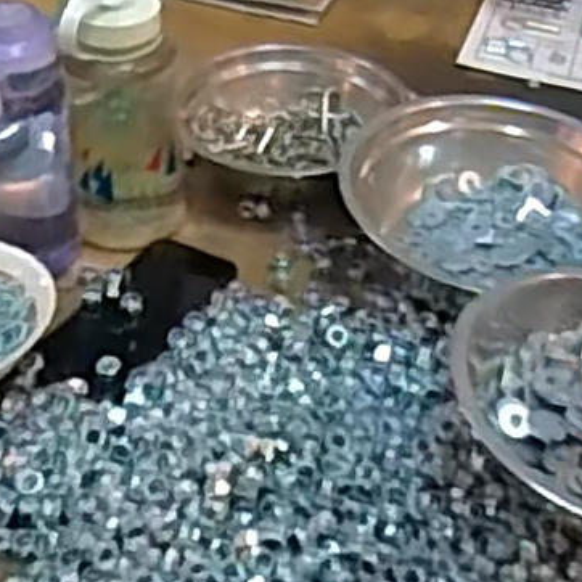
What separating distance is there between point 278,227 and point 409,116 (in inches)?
5.74

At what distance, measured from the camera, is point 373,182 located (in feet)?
2.958

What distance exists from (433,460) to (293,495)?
0.287ft

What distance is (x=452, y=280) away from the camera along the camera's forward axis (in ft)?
2.855

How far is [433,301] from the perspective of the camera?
85.5 centimetres

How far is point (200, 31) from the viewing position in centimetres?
118.9

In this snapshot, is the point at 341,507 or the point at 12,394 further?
the point at 12,394

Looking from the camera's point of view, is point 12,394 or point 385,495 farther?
point 12,394

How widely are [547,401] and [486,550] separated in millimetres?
110

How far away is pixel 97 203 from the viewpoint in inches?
35.61

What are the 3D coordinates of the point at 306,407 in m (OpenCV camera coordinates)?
(0.011, 0.073, 0.750)

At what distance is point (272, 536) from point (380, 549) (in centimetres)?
6.4

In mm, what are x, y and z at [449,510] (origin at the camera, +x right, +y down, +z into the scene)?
(96, 130, 700)

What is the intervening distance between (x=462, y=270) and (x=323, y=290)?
0.110 m

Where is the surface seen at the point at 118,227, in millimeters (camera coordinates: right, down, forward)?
(-140, -53, 951)

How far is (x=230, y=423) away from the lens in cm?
74.6

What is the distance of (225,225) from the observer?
0.955 m

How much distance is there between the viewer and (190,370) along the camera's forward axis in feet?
2.614

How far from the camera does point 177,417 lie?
0.757 meters

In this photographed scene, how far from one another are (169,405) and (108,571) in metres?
0.116
